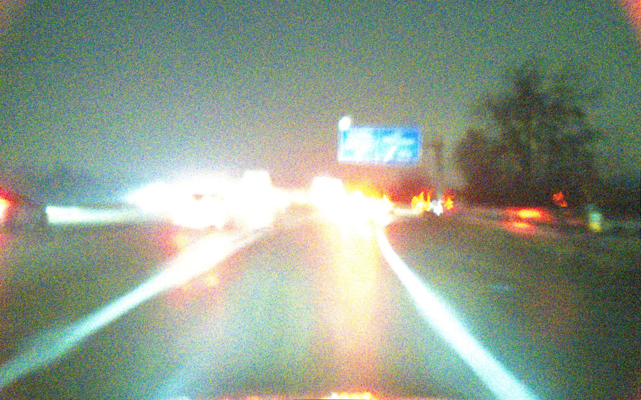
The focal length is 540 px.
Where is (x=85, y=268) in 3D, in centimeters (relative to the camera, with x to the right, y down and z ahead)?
(-505, 144, 1131)

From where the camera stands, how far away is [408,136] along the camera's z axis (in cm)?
5488

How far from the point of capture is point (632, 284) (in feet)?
34.3

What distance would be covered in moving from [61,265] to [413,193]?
45.7 metres

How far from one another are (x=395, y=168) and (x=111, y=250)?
42328 mm

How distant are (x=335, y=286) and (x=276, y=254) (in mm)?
5169

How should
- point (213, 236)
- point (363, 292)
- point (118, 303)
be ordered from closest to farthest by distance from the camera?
1. point (118, 303)
2. point (363, 292)
3. point (213, 236)

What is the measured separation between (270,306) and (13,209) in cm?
1807

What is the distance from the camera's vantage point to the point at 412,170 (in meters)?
54.9

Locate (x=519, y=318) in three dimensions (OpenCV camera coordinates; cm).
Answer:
(256, 153, 713)

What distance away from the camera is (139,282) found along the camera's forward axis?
9635mm

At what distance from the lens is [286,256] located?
45.9ft

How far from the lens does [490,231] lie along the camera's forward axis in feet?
71.9

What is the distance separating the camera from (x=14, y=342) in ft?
18.6

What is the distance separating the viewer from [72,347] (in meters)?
5.56

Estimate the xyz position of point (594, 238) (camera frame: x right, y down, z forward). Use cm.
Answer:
(700, 103, 1401)

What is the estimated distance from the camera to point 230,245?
16776 millimetres

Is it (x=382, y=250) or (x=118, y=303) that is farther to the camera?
(x=382, y=250)

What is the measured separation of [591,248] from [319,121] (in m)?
42.9

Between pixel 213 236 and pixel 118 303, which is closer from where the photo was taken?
pixel 118 303

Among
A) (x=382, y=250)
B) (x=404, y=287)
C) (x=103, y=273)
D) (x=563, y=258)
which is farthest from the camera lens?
(x=382, y=250)

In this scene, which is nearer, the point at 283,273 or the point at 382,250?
the point at 283,273

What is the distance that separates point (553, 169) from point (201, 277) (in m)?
30.4
